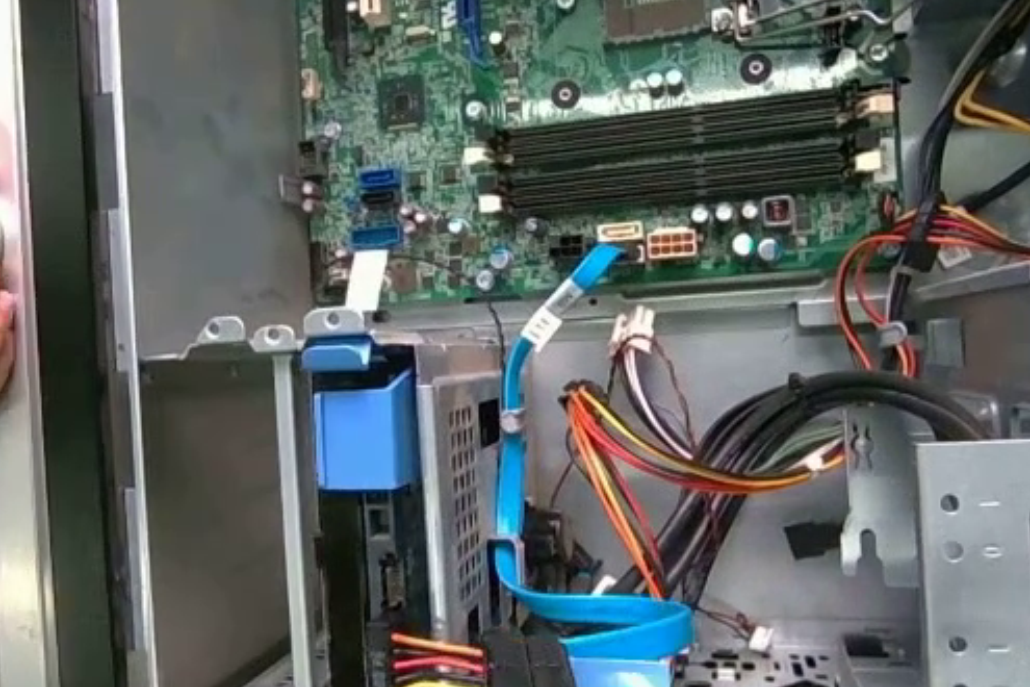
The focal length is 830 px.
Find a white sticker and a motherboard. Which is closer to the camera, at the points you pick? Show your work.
White sticker: pixel (371, 261), depth ≈ 30.4 cm
Motherboard: pixel (546, 73), depth ≈ 34.2 cm
Depths: 30.4 < 34.2
Closer: white sticker
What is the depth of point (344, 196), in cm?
36.6
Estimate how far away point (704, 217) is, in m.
0.315
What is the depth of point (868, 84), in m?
0.307
